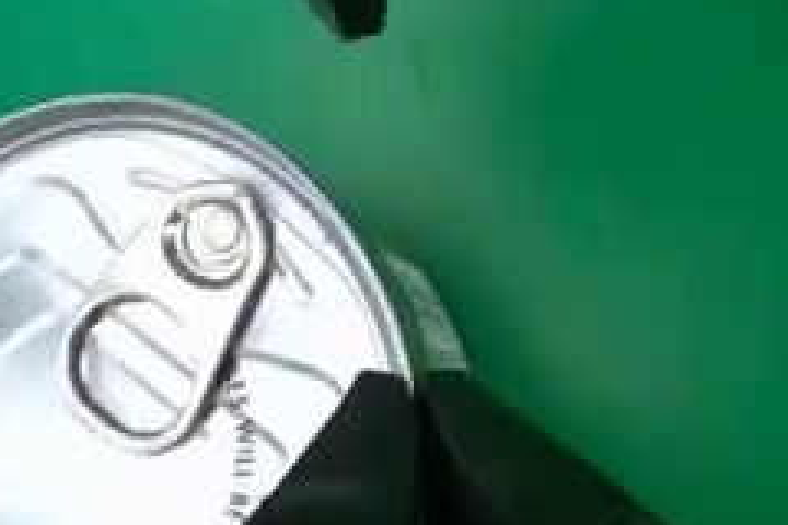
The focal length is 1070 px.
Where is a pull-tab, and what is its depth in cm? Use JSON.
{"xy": [192, 267], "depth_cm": 11.6}
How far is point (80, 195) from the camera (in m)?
0.122
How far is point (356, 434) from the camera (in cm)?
9.0
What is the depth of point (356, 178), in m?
0.145
